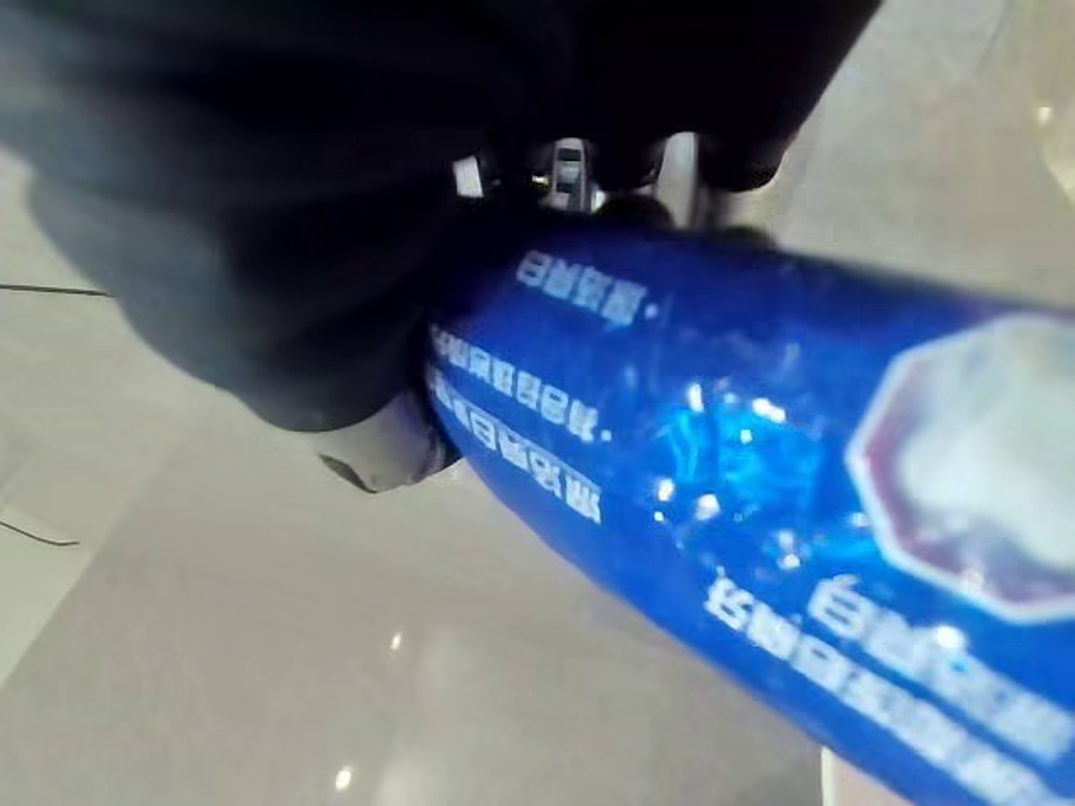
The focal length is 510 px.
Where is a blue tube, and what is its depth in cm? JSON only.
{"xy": [803, 457], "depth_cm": 4.8}
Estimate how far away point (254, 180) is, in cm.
4.4
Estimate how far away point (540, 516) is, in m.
0.071
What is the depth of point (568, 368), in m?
0.061
